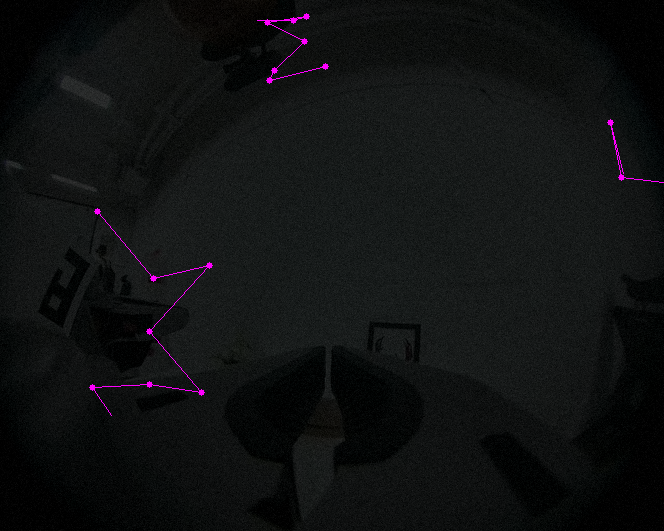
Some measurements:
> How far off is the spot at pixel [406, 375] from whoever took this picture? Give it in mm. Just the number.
62
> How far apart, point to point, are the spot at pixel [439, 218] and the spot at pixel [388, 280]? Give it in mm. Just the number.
264
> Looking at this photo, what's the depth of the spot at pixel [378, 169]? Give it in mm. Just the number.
518
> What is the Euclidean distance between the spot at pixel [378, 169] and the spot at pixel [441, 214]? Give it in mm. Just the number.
278
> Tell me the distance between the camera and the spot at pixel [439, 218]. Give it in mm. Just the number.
434
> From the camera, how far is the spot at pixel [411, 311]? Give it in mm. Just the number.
435
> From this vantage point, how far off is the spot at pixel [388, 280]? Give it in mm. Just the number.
469
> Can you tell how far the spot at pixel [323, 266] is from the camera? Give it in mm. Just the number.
545
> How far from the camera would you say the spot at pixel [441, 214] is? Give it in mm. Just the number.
433
